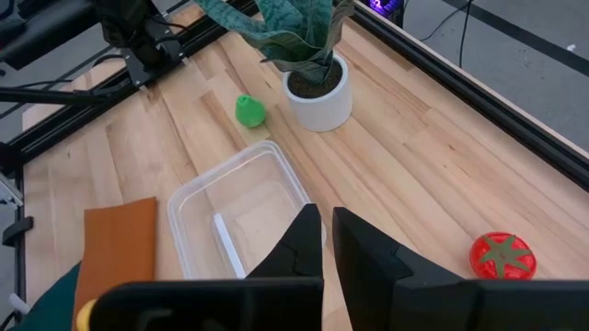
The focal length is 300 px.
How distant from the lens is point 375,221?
14.90 inches

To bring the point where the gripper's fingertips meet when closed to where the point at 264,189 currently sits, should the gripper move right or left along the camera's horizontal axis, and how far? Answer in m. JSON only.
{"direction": "left", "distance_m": 0.052}

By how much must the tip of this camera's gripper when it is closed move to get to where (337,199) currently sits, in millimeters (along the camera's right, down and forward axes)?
(50, 22, 298)

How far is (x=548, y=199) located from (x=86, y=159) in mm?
745

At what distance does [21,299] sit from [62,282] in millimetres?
85

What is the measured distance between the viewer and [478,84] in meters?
0.412

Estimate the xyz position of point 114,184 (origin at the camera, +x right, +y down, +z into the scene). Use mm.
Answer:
(-320, 27, 534)

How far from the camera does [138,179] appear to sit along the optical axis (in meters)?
0.523

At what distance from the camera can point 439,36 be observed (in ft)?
4.900

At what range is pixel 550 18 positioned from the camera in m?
1.362

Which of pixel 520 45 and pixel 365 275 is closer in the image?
pixel 365 275

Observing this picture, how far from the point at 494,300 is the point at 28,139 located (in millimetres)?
848

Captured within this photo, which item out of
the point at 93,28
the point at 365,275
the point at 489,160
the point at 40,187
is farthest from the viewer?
the point at 93,28

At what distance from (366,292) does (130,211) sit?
49.0 centimetres

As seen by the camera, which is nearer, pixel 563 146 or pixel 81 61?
pixel 563 146

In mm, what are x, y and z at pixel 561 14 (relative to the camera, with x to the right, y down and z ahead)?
(1229, -708, 1358)

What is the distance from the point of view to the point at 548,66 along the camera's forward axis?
4.130 feet

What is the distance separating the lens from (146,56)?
612 mm

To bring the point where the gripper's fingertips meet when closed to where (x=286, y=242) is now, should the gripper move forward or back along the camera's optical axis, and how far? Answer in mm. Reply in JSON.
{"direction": "back", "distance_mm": 32}

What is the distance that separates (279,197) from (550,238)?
1.046ft

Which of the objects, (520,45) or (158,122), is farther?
(520,45)

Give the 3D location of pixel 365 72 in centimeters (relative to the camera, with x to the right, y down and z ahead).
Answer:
(12.2, -16.2, 49.9)

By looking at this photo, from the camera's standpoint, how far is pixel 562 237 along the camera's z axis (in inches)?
12.46

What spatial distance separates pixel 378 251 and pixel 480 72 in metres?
1.575

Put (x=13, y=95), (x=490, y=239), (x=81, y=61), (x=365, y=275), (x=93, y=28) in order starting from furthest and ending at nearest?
(x=81, y=61)
(x=93, y=28)
(x=13, y=95)
(x=490, y=239)
(x=365, y=275)

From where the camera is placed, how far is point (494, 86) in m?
1.284

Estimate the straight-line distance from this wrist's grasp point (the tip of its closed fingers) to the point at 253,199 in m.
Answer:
0.338
